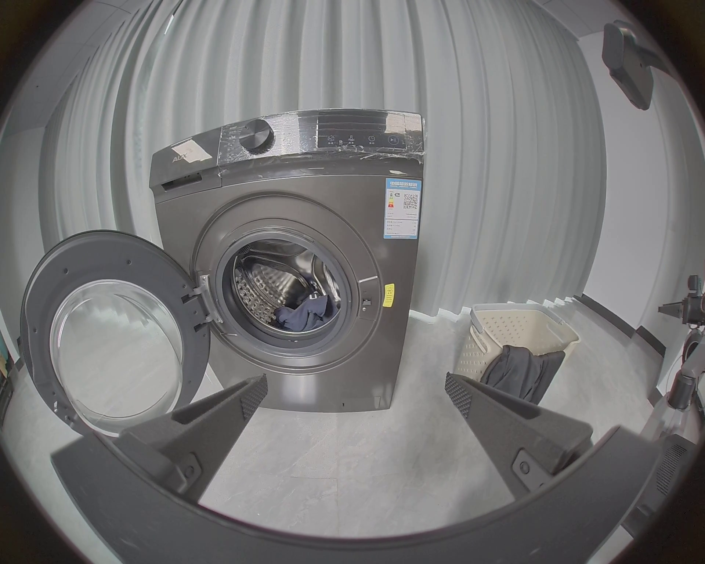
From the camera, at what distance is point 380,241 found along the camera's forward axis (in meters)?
0.35

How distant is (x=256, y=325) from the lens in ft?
1.64

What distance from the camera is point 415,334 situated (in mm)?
1006

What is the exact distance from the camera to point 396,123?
0.27 m

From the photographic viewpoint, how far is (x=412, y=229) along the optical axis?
34.5 centimetres

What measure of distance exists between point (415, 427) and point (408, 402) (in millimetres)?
106

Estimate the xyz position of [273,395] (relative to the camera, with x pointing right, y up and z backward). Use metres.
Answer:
(-0.260, -0.377, -0.543)

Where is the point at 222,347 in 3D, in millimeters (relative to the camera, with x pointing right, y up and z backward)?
(-367, -188, -456)

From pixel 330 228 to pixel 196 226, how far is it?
0.29 metres

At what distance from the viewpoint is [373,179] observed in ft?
1.00

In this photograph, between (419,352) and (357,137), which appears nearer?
(357,137)

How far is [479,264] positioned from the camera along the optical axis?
1049mm

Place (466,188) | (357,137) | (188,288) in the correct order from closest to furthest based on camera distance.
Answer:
(357,137)
(188,288)
(466,188)

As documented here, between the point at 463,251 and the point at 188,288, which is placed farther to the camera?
the point at 463,251

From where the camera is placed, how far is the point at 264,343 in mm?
460

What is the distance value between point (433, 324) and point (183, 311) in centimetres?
115.7

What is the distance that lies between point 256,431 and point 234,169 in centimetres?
76.3
